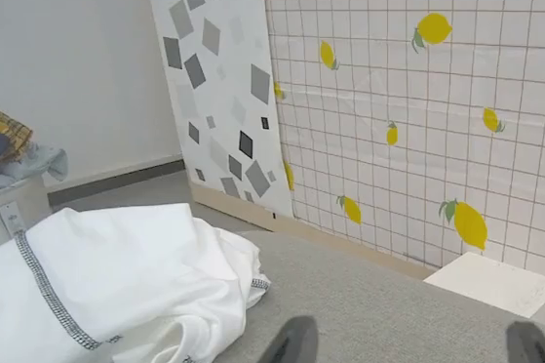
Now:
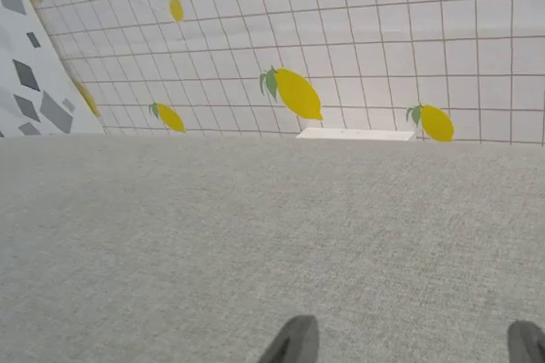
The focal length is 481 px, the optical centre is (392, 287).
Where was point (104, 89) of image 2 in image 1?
[305, 173]
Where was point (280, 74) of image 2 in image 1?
[460, 206]
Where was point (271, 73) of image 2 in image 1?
[452, 203]
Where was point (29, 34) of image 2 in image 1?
[263, 118]
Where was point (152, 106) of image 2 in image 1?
[341, 198]
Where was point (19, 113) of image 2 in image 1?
[226, 169]
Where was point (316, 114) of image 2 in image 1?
[480, 244]
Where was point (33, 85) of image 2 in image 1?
[248, 153]
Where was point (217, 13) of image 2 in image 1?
[425, 148]
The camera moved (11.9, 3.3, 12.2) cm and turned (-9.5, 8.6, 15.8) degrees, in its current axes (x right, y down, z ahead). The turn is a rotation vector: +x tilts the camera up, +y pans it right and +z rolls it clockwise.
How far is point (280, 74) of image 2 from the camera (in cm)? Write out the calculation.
In image 1: (460, 206)
Lens distortion: small
Corrected for the turn = (460, 206) rotated by (9.5, -8.6, -15.8) degrees = (353, 116)
Parallax in x = 353 - 280 = 73 px
Pixels from centre = 353 - 392 = -39 px
Depth = (focal length × move right - pixels from centre × move ahead) / parallax = (481 × 11.9 - (-39) × 12.2) / 73 = (5723.9 - (-475.8)) / 73 = 6199.7 / 73 = 84.9 cm
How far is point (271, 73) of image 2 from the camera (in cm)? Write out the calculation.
In image 1: (452, 203)
Lens distortion: small
Corrected for the turn = (452, 203) rotated by (9.5, -8.6, -15.8) degrees = (344, 115)
Parallax in x = 344 - 271 = 73 px
Pixels from centre = 344 - 392 = -48 px
Depth = (focal length × move right - pixels from centre × move ahead) / parallax = (481 × 11.9 - (-48) × 12.2) / 73 = (5723.9 - (-585.6)) / 73 = 6309.5 / 73 = 86.4 cm
